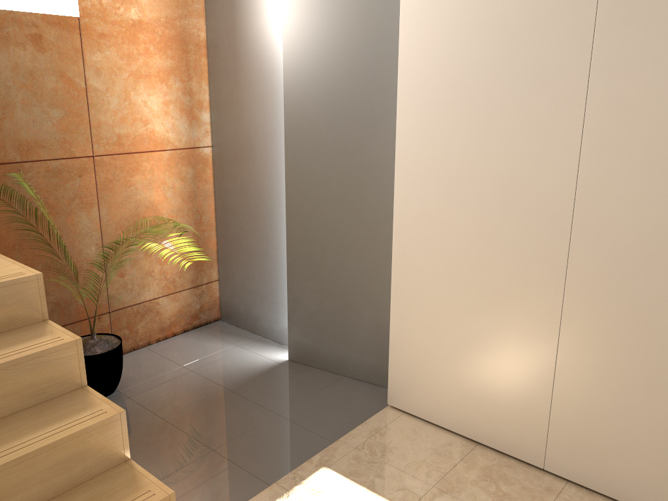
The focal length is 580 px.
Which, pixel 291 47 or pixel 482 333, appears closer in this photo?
pixel 482 333

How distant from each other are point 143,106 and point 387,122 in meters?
1.48

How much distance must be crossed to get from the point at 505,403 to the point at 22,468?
1.82 metres

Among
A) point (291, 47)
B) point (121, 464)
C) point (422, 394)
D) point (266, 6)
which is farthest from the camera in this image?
point (266, 6)

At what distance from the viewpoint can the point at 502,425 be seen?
2503 mm

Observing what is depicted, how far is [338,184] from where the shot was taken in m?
3.03

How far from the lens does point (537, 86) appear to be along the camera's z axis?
6.95 feet

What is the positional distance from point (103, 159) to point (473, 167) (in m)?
2.06

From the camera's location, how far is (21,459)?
163cm

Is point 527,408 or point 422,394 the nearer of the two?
point 527,408

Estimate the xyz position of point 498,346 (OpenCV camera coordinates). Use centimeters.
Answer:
(69, 41, 244)

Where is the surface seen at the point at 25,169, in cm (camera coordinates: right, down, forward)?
(-156, -41, 293)

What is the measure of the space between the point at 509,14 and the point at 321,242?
1498mm

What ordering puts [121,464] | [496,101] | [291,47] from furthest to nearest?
[291,47] → [496,101] → [121,464]

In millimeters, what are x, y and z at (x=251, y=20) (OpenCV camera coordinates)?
(-472, -1315, 3307)

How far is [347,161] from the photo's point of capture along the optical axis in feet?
9.74

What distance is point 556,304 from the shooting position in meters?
2.24

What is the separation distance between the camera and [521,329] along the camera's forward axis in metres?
2.35

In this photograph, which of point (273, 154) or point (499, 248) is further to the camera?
point (273, 154)

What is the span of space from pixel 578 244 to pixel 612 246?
0.38 feet

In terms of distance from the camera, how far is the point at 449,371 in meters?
2.63

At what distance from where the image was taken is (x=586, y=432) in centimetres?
226

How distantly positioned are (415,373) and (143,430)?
4.35 ft
